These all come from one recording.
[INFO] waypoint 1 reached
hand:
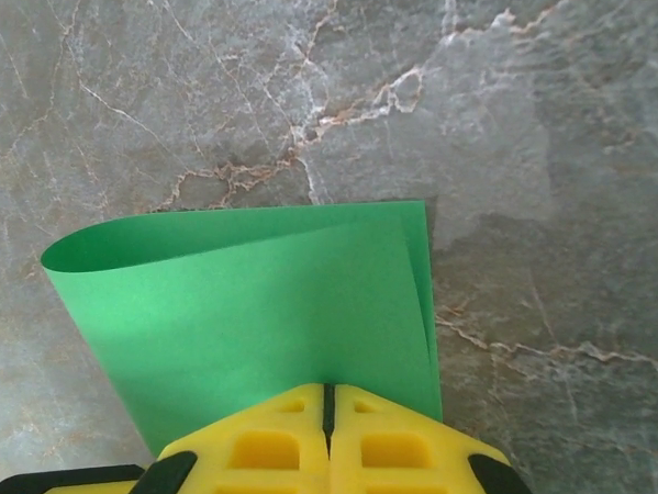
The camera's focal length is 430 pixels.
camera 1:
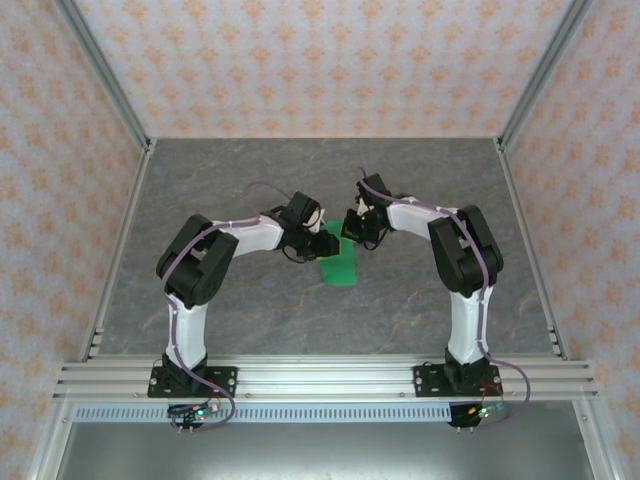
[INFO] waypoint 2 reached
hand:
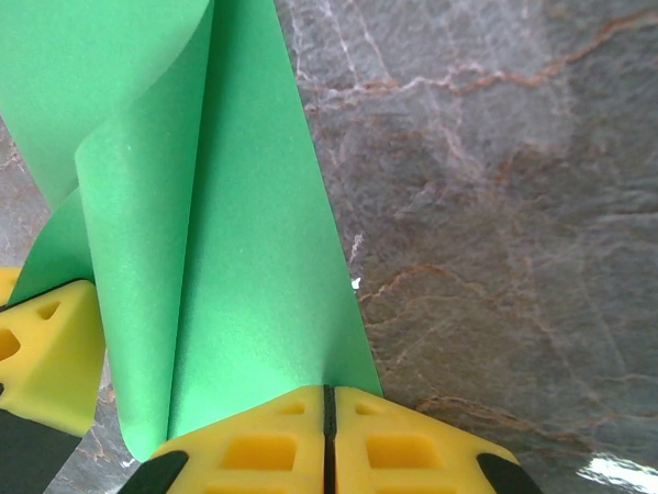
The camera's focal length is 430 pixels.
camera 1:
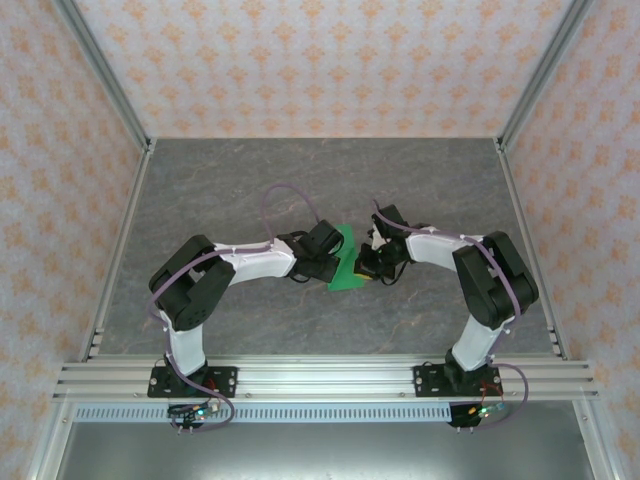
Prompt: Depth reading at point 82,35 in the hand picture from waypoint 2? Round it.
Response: about 9 centimeters

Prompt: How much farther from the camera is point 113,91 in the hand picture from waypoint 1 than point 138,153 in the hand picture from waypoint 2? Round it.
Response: 3 centimeters

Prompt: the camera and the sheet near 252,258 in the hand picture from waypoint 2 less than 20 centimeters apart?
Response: yes

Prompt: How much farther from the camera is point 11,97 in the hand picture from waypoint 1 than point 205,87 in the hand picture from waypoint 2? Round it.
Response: 6 centimeters

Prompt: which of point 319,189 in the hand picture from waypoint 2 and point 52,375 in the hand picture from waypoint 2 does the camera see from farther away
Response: point 52,375 in the hand picture from waypoint 2

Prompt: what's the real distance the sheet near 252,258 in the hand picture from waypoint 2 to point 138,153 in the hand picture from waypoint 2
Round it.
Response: about 3 centimeters

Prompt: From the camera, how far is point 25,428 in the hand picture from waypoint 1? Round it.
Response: about 21 centimeters

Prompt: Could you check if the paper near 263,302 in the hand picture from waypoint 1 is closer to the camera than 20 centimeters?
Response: yes

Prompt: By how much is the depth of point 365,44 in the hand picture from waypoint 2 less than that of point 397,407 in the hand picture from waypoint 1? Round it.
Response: 2 centimeters

